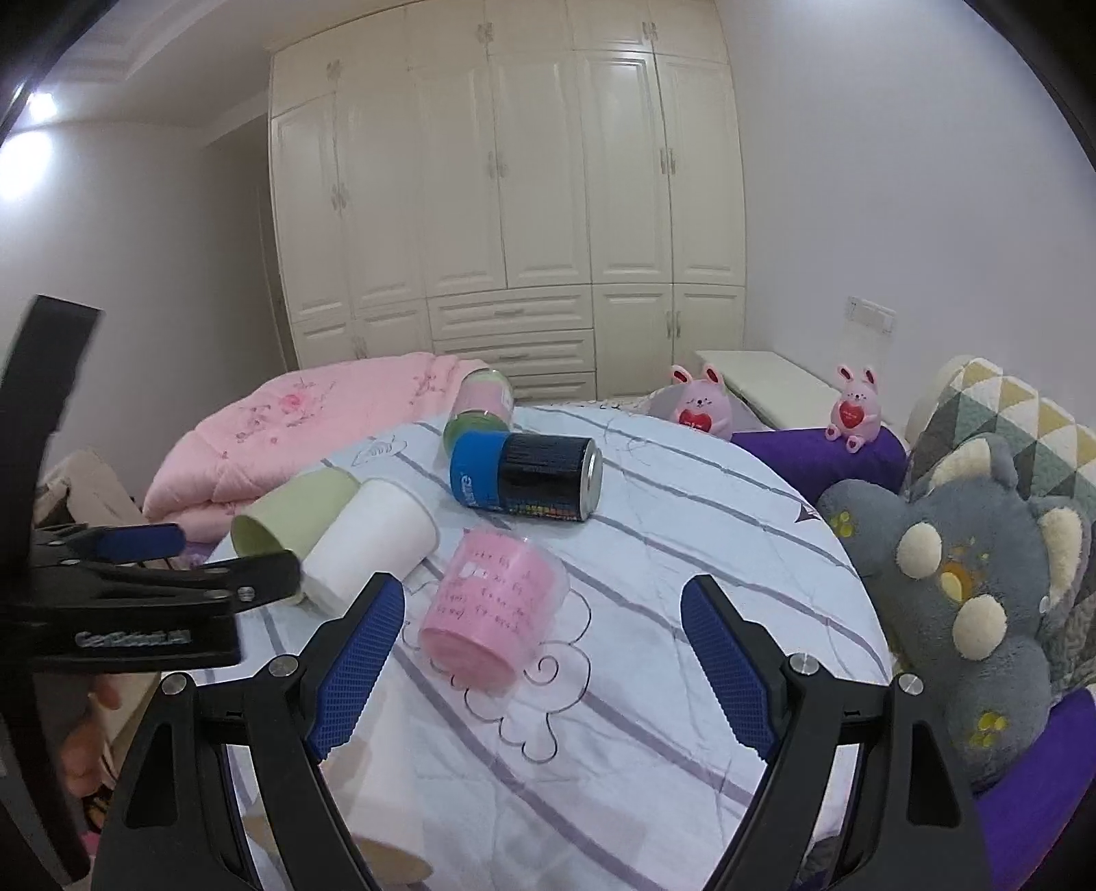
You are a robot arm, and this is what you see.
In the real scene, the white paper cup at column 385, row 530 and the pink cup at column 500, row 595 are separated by 97mm, point to point.
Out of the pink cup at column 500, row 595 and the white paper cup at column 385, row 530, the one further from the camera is the white paper cup.
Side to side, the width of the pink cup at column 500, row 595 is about 59mm.
